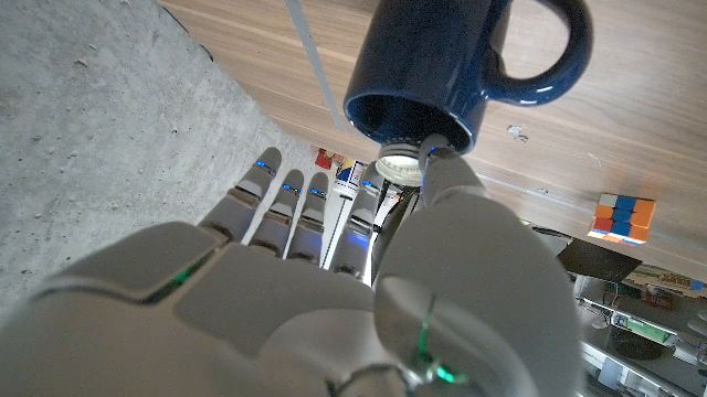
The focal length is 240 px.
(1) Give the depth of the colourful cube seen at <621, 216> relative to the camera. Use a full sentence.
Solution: The depth of the colourful cube seen at <621, 216> is 14.2 inches.
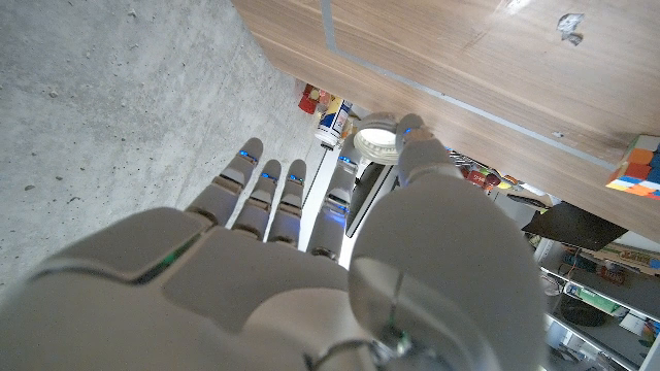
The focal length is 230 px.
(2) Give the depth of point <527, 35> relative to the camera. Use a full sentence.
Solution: The depth of point <527, 35> is 9.6 inches.
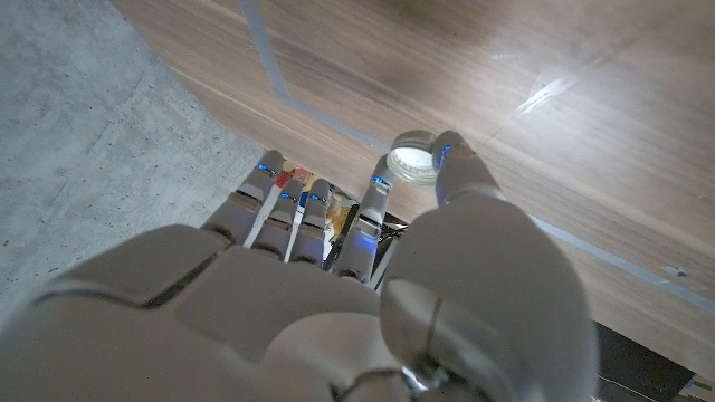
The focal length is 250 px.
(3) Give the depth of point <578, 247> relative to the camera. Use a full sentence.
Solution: The depth of point <578, 247> is 10.6 inches.
